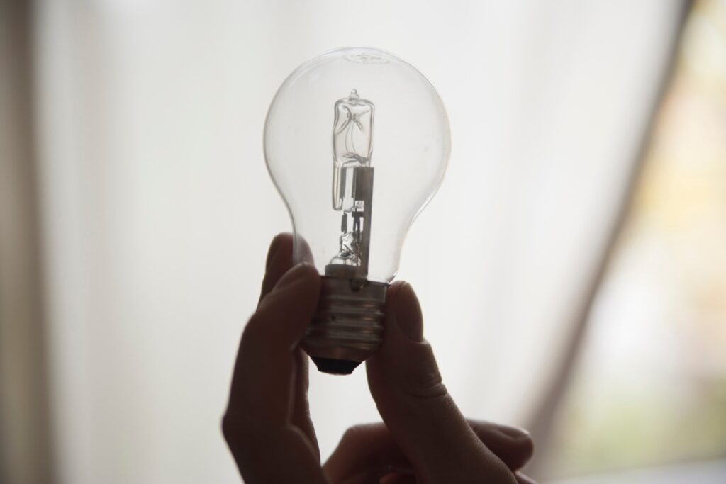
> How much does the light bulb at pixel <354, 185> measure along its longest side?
0.101 m.
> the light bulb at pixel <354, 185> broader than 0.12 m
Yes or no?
No.
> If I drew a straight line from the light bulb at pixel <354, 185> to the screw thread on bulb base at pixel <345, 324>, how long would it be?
0.048 m.
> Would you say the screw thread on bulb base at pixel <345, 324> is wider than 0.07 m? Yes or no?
No.
